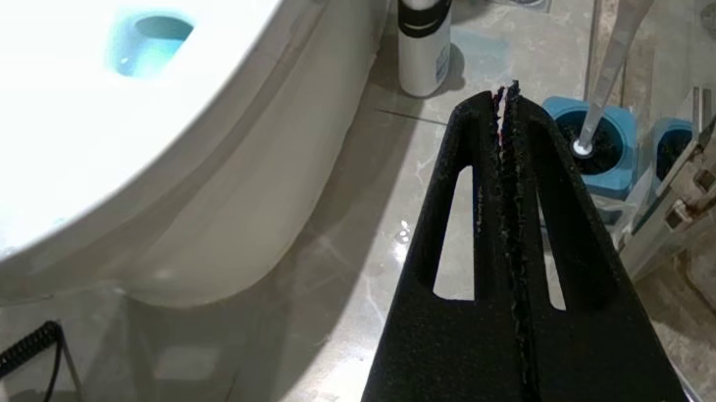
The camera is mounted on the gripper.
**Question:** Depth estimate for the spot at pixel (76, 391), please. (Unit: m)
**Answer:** 0.736 m

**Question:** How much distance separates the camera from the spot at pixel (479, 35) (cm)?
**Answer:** 89.2 cm

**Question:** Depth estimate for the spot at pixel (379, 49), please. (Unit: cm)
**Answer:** 88.2 cm

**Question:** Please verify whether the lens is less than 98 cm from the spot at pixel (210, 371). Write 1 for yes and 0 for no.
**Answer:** 1

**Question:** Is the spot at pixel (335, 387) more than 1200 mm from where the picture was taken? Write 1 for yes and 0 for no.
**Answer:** 0

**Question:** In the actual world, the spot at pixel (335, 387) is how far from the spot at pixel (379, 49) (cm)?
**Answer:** 45.3 cm

